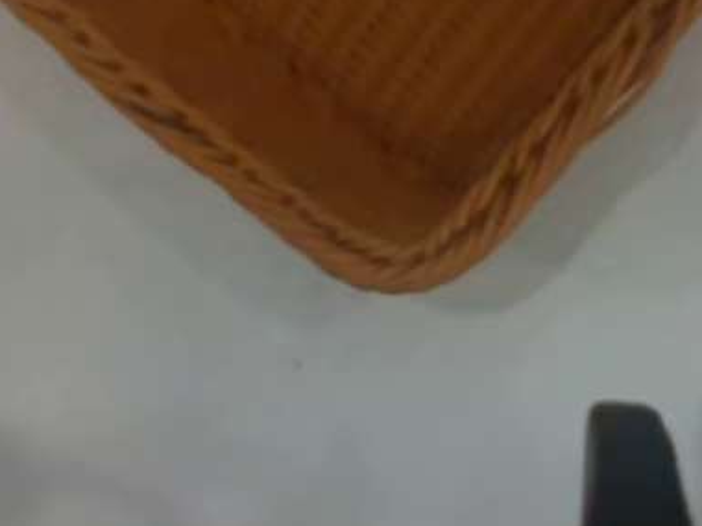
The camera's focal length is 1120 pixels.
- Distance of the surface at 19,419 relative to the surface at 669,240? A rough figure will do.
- 24 cm
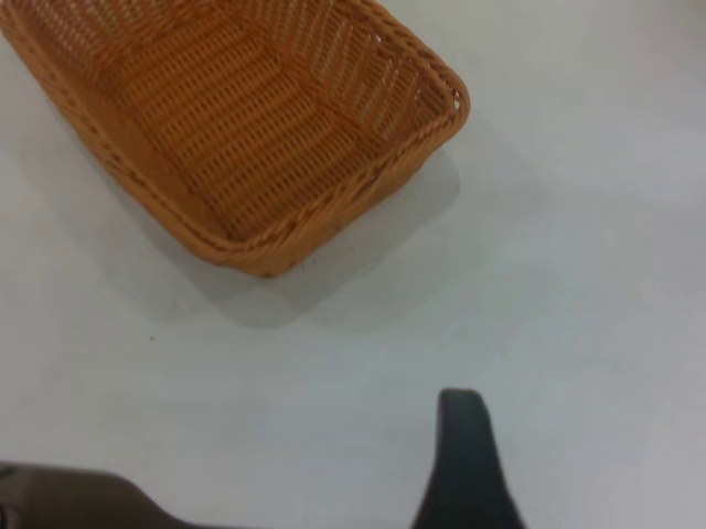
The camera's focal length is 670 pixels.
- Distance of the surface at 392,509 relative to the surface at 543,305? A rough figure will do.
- 17 cm
